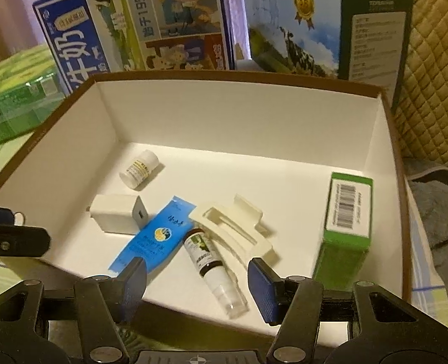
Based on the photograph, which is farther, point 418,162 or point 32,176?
point 418,162

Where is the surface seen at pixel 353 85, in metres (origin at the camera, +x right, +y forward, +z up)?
(0.128, 0.280, 0.094)

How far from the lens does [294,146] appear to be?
14.11 inches

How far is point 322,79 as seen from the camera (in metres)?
0.288

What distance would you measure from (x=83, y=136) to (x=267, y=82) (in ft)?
0.752

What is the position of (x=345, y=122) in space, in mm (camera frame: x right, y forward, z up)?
(130, 311, 63)

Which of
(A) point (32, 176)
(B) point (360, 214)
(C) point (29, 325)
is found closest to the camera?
(C) point (29, 325)

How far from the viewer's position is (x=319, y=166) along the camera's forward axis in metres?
0.365

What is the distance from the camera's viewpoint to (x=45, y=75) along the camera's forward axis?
1.462 feet

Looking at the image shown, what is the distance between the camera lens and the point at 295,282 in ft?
0.316

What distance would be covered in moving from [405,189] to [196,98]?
0.241 meters

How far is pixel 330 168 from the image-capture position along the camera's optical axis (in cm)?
36.1

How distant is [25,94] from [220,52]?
0.337 m

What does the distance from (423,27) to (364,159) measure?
0.327 metres

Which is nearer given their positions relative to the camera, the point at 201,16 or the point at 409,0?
the point at 409,0

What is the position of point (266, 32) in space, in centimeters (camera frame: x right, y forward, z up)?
(7.2, 46.9, 24.3)

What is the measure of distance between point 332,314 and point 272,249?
0.634 feet

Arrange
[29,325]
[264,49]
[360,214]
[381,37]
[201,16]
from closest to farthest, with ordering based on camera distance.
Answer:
[29,325] < [360,214] < [381,37] < [201,16] < [264,49]

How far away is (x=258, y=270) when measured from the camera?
11.7cm

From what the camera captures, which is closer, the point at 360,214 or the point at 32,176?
the point at 360,214

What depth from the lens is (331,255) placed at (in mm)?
176

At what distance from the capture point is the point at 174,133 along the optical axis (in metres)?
0.396

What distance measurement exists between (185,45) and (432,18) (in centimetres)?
43.9
